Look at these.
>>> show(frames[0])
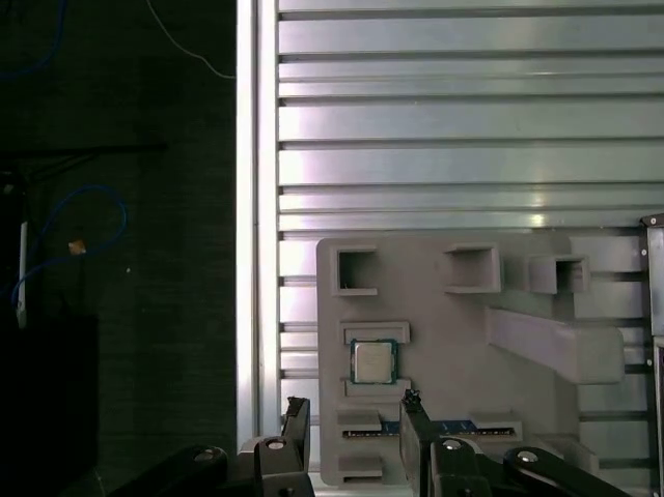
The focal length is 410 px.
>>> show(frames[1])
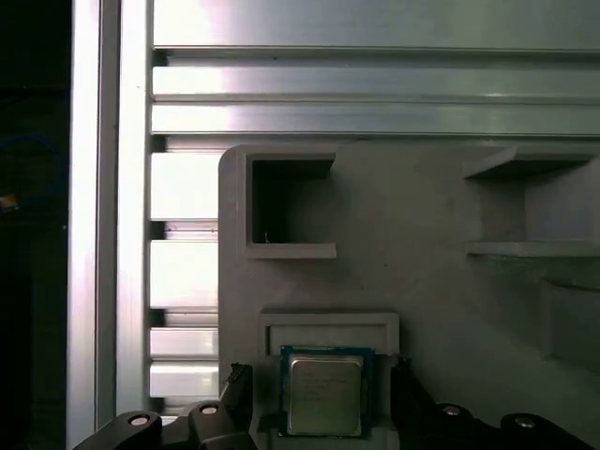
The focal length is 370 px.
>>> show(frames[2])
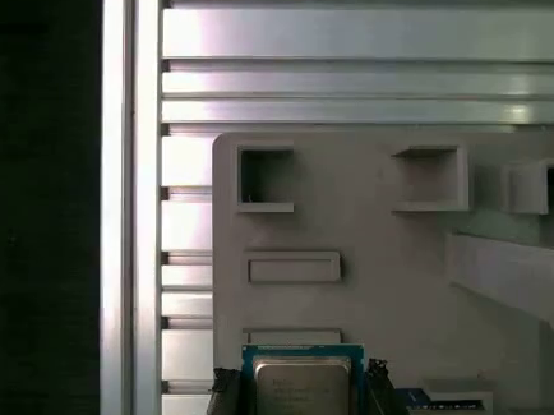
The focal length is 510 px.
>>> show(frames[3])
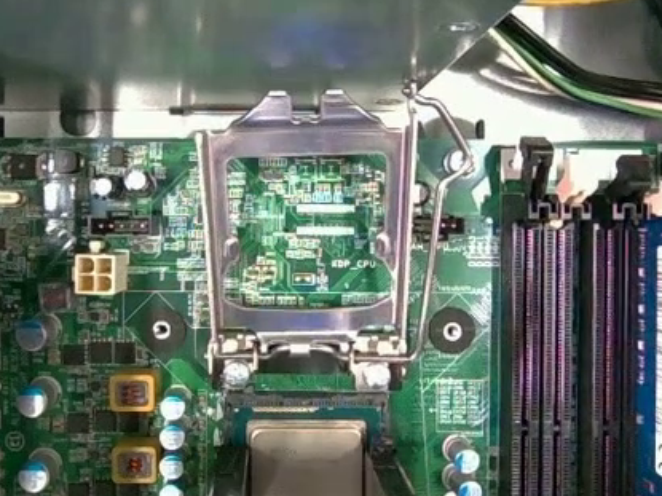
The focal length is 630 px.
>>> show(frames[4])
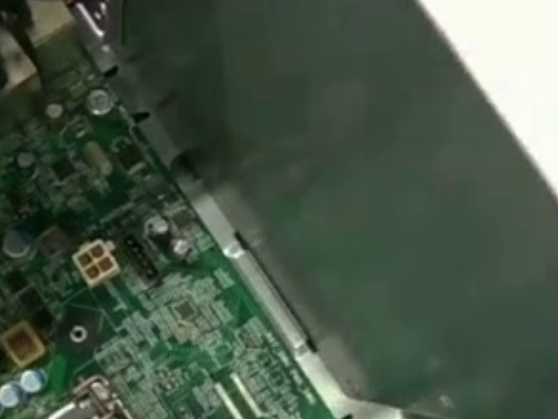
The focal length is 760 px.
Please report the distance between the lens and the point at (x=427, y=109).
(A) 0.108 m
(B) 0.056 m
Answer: A
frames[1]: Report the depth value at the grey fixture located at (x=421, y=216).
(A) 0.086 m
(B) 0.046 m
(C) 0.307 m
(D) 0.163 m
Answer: D
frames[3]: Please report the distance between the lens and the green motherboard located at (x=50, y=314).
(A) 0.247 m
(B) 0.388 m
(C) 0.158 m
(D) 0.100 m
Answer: C
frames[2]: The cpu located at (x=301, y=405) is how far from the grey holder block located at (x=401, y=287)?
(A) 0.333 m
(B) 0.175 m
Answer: B
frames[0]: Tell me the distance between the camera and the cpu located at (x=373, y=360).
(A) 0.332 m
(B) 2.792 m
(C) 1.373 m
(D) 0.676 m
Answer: A
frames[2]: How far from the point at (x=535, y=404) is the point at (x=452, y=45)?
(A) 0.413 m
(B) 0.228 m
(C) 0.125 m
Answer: B
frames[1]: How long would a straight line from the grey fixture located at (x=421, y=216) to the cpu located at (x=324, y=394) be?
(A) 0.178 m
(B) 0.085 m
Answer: B
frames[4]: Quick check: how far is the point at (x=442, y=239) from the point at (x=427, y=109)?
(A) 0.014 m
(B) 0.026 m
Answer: B
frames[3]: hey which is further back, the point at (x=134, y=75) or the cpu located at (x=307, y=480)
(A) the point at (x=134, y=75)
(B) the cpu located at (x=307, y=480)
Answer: B
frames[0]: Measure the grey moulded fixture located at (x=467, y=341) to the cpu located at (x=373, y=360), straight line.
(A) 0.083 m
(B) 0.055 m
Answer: A
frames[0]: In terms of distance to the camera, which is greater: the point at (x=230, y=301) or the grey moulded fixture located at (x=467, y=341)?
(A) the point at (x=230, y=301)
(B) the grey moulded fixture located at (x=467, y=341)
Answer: A
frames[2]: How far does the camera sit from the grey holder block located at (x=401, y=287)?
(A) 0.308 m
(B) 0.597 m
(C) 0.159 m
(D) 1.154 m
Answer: A
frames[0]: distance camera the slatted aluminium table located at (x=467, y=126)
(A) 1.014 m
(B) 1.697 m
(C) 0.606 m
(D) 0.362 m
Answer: D
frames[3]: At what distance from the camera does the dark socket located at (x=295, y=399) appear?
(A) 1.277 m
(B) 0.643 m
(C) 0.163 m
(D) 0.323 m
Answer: C
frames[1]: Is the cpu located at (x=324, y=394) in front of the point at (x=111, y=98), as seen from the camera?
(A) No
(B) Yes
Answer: B
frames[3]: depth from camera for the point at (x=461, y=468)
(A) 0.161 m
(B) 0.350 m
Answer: A
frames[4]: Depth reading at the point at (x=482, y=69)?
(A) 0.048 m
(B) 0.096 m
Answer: B
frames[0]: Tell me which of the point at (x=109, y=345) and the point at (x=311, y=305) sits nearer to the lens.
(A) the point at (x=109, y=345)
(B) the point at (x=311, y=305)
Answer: B
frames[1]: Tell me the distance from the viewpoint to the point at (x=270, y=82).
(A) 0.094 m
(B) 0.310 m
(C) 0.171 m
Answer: C
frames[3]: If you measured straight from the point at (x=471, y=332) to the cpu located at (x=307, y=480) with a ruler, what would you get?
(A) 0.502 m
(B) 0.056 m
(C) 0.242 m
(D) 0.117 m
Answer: B
